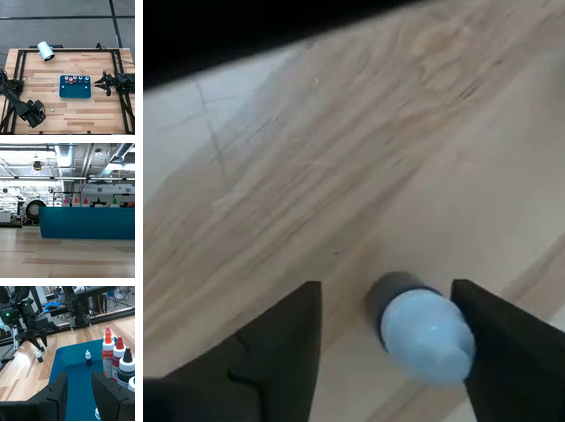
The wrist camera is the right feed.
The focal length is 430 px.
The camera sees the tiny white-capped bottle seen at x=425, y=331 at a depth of 0.09 metres.
